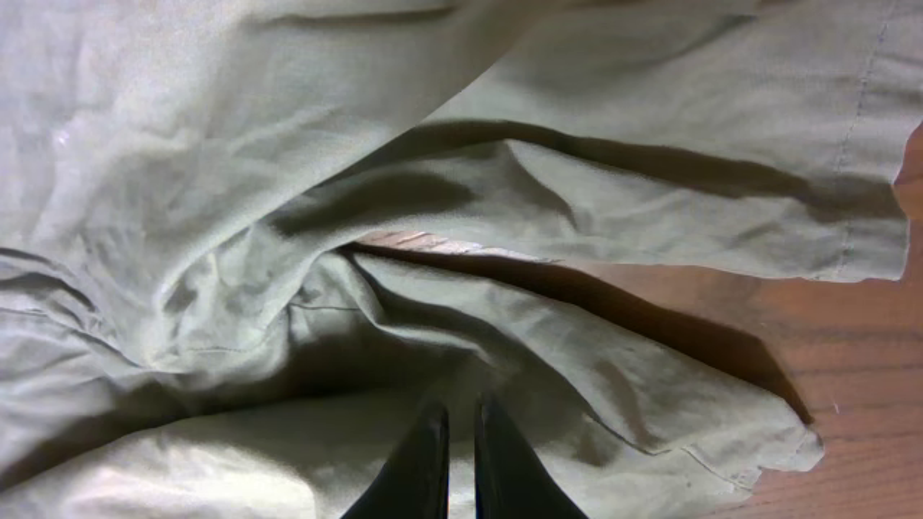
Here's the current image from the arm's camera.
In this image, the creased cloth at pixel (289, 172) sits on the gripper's left.
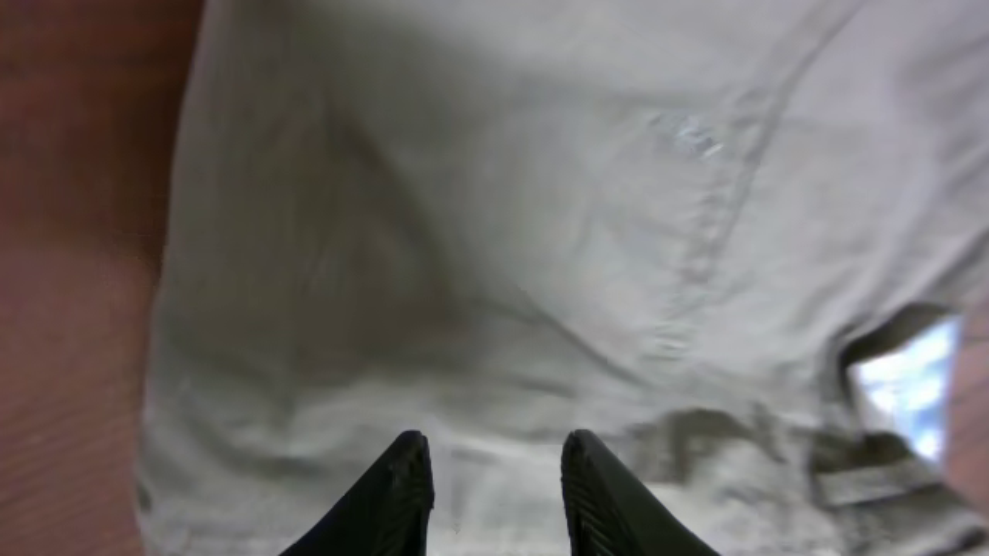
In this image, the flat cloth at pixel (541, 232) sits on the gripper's right.
